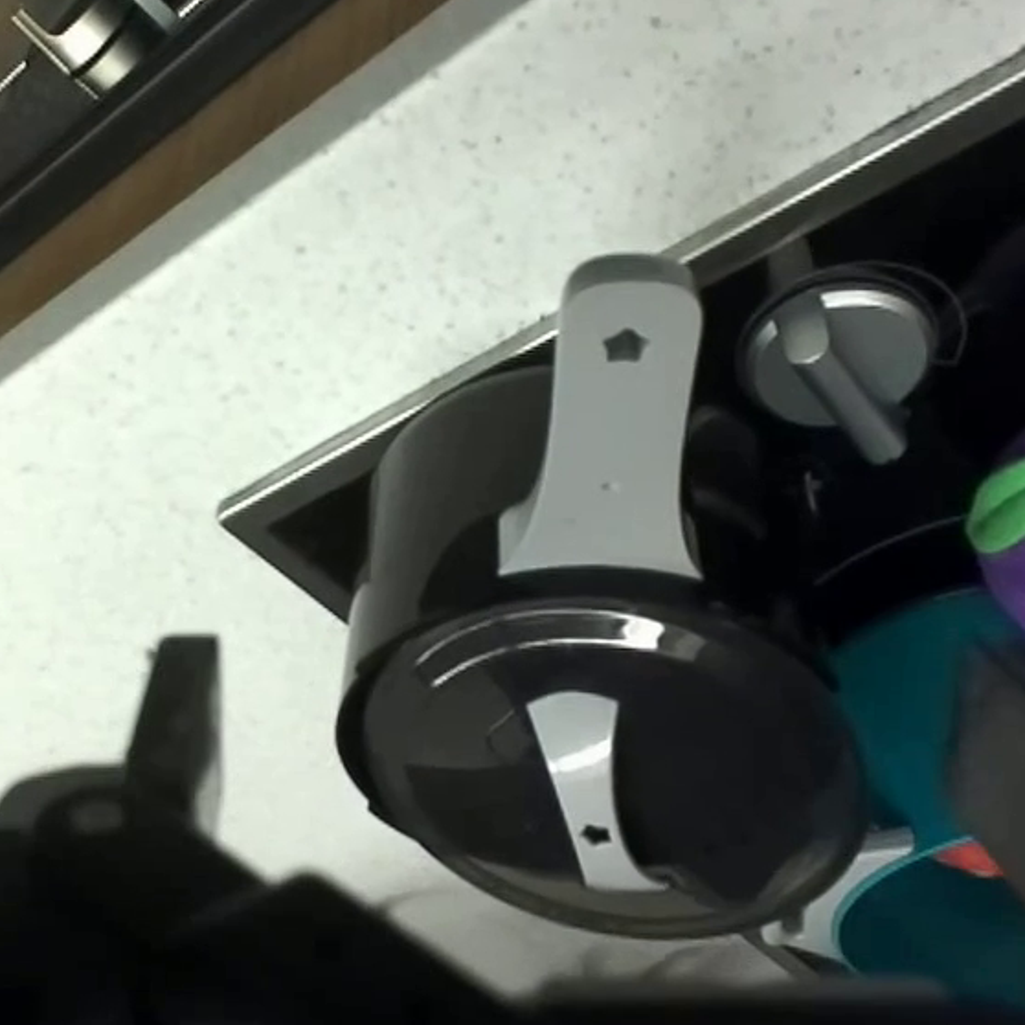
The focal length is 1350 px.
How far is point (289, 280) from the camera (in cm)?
32.8
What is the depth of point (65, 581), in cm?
42.8
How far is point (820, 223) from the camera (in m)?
0.295
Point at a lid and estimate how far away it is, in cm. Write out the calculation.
Pixel: (601, 741)
Edge pixels: (360, 767), (856, 767)
Size in pixels = 856 - 360 = 496 px
True size: about 10.6 cm
Distance from the camera = focal length * true size / size in pixels = 1350 * 10.6 / 496 = 28.9 cm
